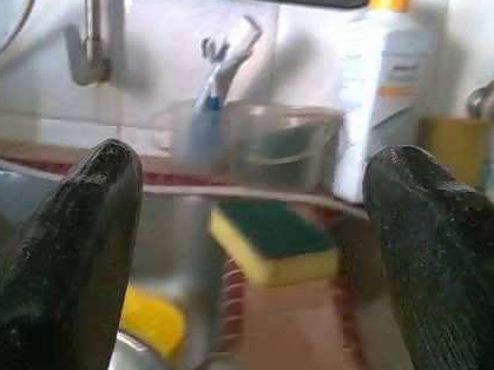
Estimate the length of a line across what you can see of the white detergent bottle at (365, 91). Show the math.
True size ≈ 8.4 cm
Endpoints: (337, 86), (417, 102)
Size in pixels = √((417 − 337)² + (102 − 86)²) = 82 px
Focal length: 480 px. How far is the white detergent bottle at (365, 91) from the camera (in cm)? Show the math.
Distance from the camera = focal length × true size ÷ size in pixels = 480 × 8.4 ÷ 82 = 49.2 cm
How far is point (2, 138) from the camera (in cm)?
64.6
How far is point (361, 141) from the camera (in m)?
0.501
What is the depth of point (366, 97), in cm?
49.1
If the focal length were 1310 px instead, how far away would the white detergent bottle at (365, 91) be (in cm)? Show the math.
Distance from the camera = focal length × true size ÷ size in pixels = 1310 × 8.4 ÷ 82 = 134.2 cm
